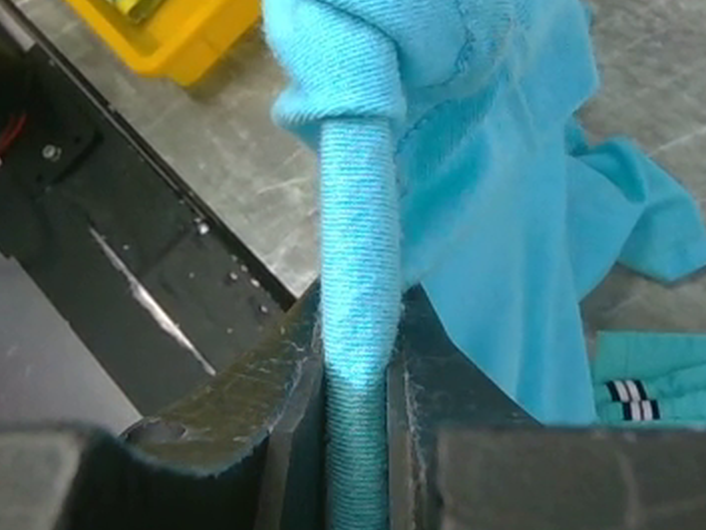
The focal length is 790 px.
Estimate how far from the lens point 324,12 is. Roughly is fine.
It's about 10 centimetres away.

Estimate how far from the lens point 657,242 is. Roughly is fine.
It's about 46 centimetres away.

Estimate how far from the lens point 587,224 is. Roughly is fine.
It's about 44 centimetres away.

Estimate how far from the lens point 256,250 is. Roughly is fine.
It's about 55 centimetres away.

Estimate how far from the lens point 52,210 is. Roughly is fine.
It's about 60 centimetres away.

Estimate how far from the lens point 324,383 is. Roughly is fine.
It's about 10 centimetres away.

